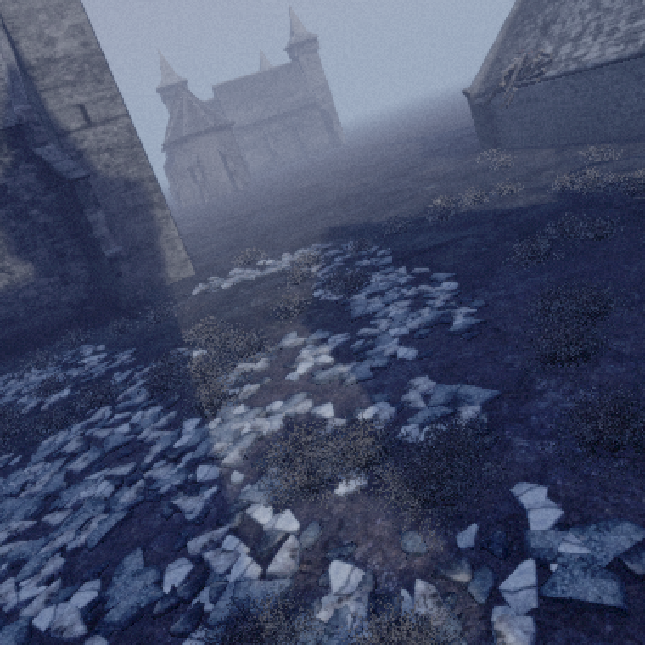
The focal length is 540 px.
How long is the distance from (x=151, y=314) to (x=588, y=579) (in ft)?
47.5

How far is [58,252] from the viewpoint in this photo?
1850cm

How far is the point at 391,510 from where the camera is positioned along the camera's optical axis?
602cm

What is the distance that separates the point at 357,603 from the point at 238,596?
1268 millimetres

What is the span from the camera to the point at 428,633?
14.3 ft

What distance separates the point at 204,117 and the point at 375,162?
87.3 feet

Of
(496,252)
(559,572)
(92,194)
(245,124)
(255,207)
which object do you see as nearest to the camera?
(559,572)

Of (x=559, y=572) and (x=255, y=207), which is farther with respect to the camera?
(x=255, y=207)

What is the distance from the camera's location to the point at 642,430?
526 cm

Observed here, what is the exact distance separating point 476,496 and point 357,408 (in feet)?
9.11

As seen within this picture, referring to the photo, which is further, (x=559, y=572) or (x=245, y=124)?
(x=245, y=124)

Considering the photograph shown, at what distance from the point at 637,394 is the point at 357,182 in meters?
28.0

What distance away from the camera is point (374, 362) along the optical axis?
917 centimetres

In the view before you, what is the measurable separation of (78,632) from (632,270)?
936 centimetres

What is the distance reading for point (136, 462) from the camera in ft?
29.8

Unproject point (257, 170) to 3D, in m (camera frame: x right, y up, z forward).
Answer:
(-8.96, 21.55, 74.82)

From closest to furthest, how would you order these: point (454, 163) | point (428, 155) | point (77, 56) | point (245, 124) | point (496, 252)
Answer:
point (496, 252), point (77, 56), point (454, 163), point (428, 155), point (245, 124)

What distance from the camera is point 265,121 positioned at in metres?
73.4

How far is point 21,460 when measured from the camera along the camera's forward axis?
10.8 meters

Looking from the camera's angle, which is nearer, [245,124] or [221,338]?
[221,338]

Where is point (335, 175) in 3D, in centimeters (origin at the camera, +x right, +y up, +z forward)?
(106, 1139, 4064)

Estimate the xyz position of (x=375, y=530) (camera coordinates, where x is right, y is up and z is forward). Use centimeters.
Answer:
(57, -212, 583)

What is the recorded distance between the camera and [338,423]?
7.81m
